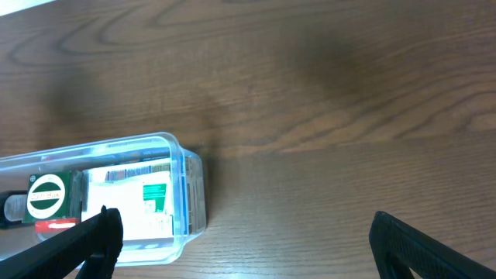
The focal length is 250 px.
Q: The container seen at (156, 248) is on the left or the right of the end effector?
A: Pretty sure it's left.
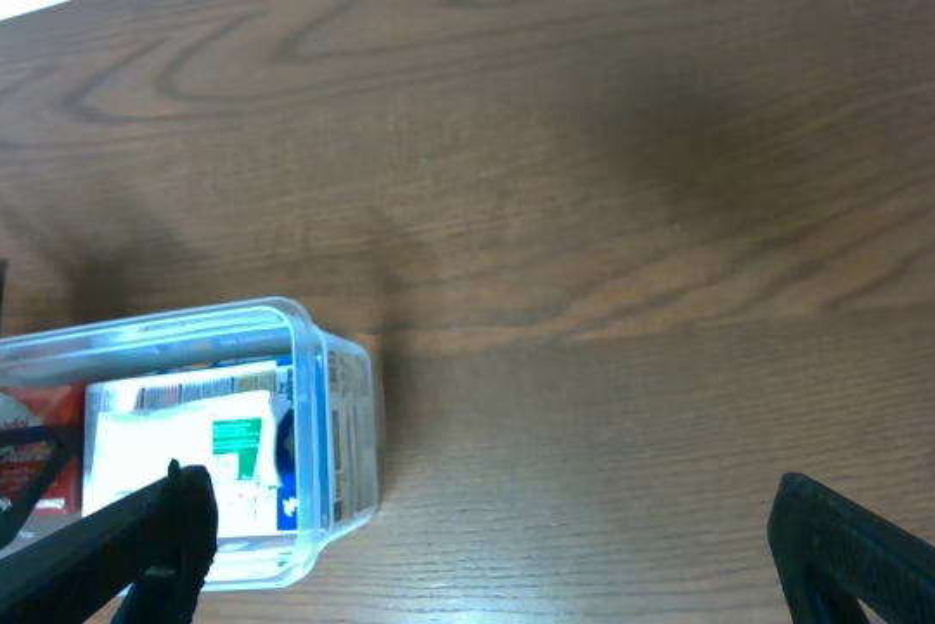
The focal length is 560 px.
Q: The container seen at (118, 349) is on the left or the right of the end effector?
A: Pretty sure it's left.
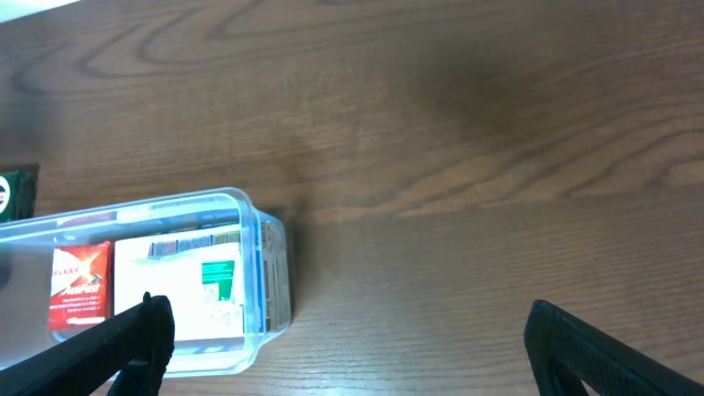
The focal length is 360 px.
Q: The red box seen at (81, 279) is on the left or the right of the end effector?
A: Pretty sure it's left.
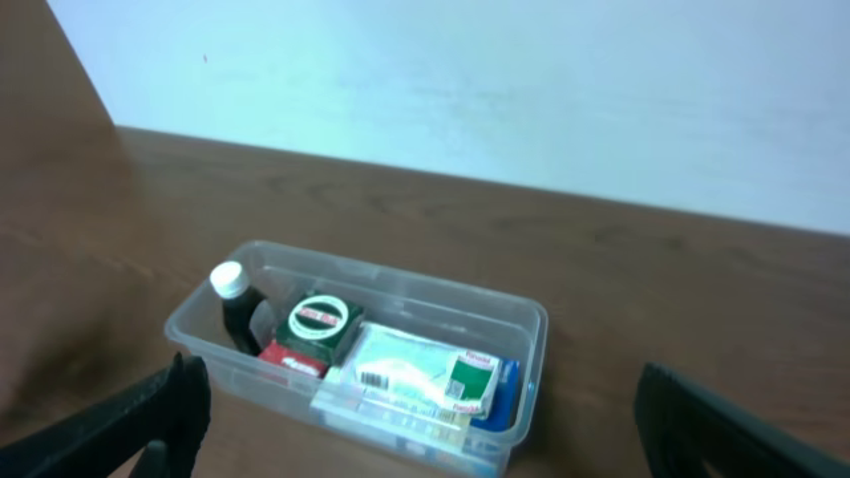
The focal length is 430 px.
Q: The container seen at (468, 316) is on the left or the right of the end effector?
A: Pretty sure it's right.
